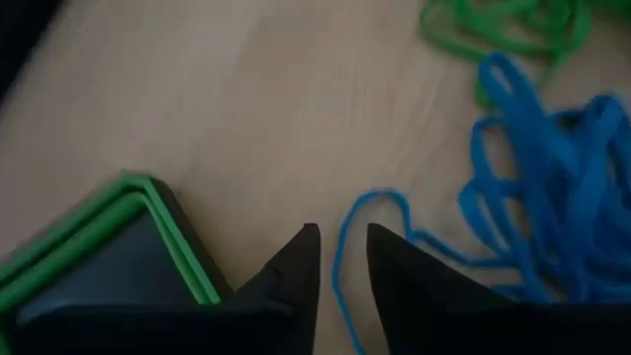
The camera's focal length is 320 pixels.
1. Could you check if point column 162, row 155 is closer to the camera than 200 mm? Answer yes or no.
Yes.
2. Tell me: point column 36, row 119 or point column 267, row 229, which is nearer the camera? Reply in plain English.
Between point column 36, row 119 and point column 267, row 229, the one closer to the camera is point column 267, row 229.
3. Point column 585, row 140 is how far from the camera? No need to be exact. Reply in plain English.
The range from the camera to point column 585, row 140 is 120 mm.
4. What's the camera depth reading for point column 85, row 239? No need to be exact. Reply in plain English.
Point column 85, row 239 lies at roughly 143 mm from the camera.
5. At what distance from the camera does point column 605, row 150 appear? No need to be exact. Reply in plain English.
Seen from the camera, point column 605, row 150 lies at a depth of 116 mm.
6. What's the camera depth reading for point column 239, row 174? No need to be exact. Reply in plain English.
The camera depth at point column 239, row 174 is 153 mm.
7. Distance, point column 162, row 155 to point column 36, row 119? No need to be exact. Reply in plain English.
distance from point column 162, row 155 to point column 36, row 119 is roughly 85 mm
